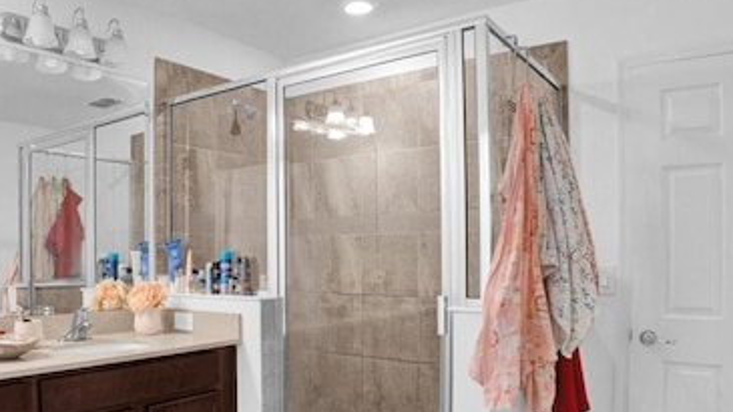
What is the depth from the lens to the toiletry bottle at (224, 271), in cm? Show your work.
Opposite edges: (226, 248), (223, 293)
True size parallel to the image plane ≈ 20.6 cm
Size in pixels = √((226 − 223)² + (293 − 248)²) = 45 px
Focal length ≈ 640 px
Distance from the camera = focal length × true size ÷ size in pixels = 640 × 20.6 ÷ 45 = 293.0 cm
